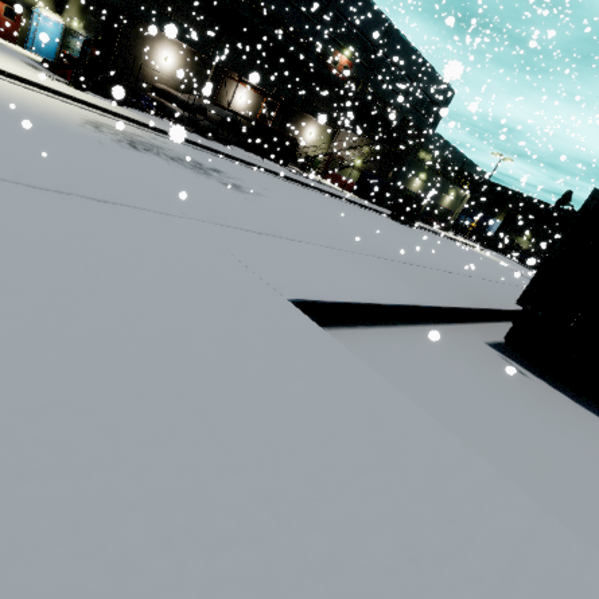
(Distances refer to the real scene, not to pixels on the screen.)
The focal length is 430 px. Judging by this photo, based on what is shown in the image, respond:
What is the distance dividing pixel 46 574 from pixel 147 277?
9.72ft

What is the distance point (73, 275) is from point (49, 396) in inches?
61.9

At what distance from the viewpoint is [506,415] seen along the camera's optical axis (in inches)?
274

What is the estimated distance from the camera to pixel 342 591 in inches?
85.9

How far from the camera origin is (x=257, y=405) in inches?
125

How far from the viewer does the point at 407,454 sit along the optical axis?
11.7 ft

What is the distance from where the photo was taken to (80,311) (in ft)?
10.3

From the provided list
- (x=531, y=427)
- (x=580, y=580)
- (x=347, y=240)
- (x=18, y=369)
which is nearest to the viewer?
(x=18, y=369)

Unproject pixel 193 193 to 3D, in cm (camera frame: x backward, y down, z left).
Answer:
(-1021, -262, 263)

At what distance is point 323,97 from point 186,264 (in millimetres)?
38199

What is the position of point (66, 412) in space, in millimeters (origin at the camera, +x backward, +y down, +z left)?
(-2263, 609, 1271)

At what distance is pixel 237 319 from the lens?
4.33 metres

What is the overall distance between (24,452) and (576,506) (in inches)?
226

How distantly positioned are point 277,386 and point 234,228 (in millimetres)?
4742

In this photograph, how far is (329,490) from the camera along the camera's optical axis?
9.04ft

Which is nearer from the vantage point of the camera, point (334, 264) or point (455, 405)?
point (455, 405)

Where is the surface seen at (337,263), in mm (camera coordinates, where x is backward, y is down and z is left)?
(-9025, -781, -740)

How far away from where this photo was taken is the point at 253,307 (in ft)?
15.7

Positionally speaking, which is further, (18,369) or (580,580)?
(580,580)

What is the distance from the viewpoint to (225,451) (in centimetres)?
260

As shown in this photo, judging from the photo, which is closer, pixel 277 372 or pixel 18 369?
pixel 18 369

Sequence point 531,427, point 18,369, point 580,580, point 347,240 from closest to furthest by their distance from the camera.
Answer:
point 18,369 < point 580,580 < point 531,427 < point 347,240

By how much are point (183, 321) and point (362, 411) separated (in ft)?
5.76
